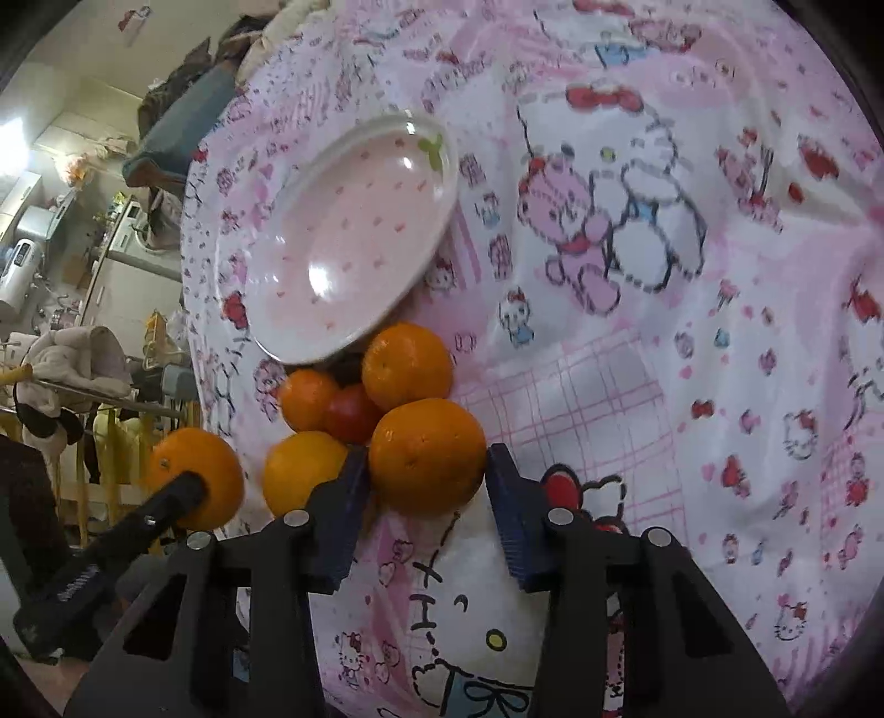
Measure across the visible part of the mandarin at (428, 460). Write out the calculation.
Real size ≈ 4.0 cm
Endpoints: (417, 400), (438, 515)
Apparent size = √((438 - 417)² + (515 - 400)²) = 117 px
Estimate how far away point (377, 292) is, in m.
0.203
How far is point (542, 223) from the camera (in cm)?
13.7
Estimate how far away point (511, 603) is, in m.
0.101
